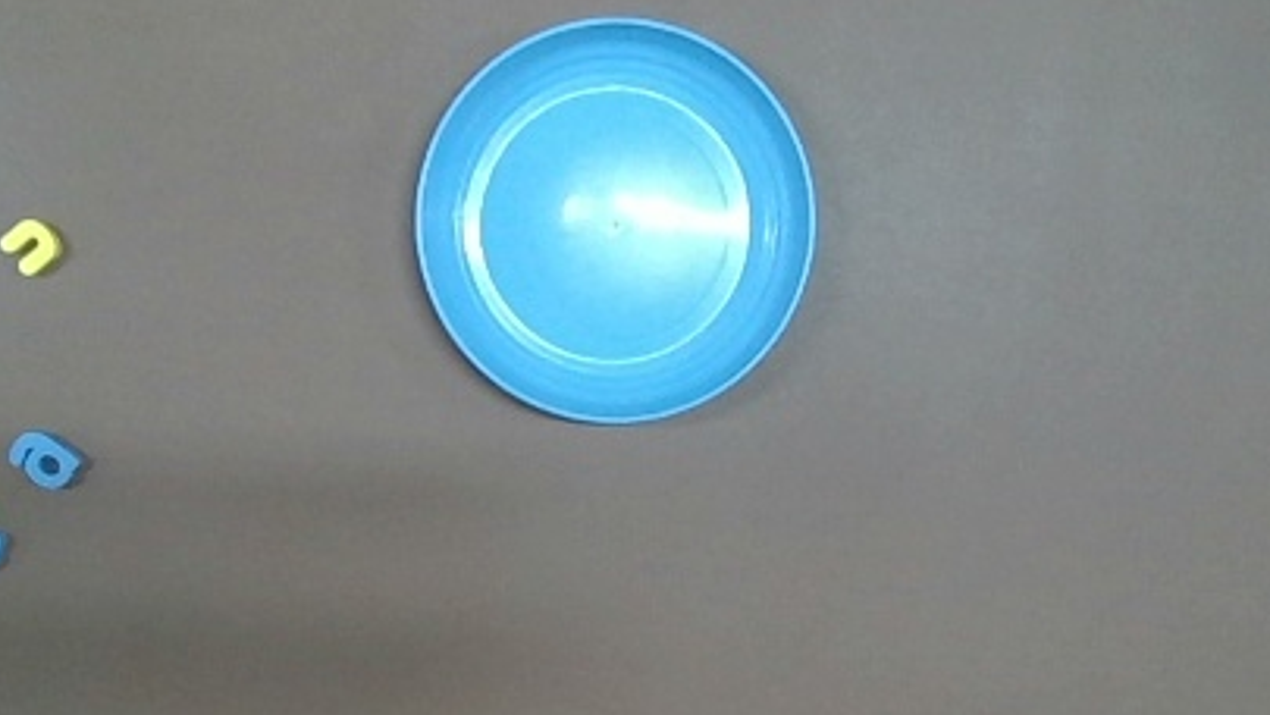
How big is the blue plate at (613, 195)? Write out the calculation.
Physical size ≈ 19.7 cm
Edges: (616, 20), (616, 421)
Size in the image = 421 - 20 = 401 px
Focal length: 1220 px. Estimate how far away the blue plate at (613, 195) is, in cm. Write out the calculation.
Depth = focal length · physical size / size in the image = 1220 · 19.7 / 401 = 59.9 cm
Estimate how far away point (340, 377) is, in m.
0.630
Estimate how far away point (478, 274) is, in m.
0.617
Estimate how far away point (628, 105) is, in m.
0.610
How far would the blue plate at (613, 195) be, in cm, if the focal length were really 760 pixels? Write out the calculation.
Depth = focal length · physical size / size in the image = 760 · 19.7 / 401 = 37.3 cm
